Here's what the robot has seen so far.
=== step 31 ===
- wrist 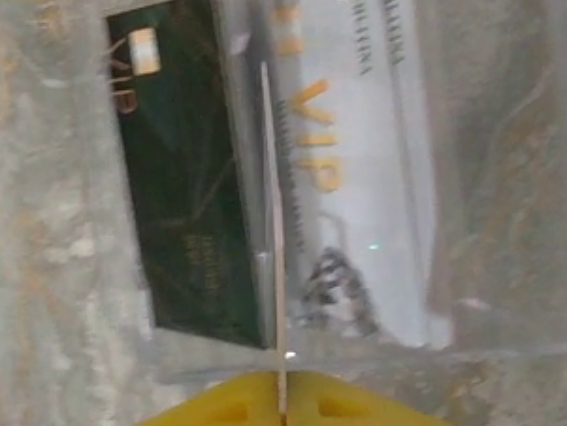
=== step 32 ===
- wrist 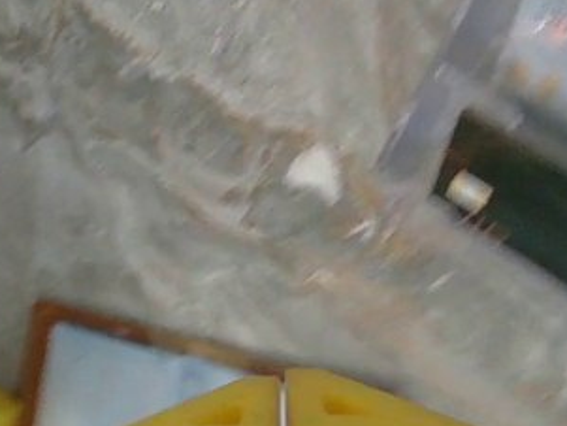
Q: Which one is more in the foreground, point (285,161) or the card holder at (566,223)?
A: The card holder at (566,223).
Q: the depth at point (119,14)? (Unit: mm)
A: 297mm.
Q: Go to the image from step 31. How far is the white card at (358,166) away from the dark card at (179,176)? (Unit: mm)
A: 44mm.
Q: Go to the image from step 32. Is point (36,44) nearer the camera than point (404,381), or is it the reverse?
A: Point (404,381).
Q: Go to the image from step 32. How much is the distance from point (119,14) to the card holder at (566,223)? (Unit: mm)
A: 194mm.
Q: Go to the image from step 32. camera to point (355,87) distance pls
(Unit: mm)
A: 257mm.
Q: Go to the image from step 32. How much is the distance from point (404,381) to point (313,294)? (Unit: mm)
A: 42mm.
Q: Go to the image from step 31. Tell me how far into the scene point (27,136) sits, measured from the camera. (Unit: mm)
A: 211mm.
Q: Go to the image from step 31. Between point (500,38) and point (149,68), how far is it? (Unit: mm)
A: 105mm.
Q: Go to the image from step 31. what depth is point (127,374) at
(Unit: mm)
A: 227mm.
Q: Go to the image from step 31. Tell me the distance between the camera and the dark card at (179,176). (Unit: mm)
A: 179mm.
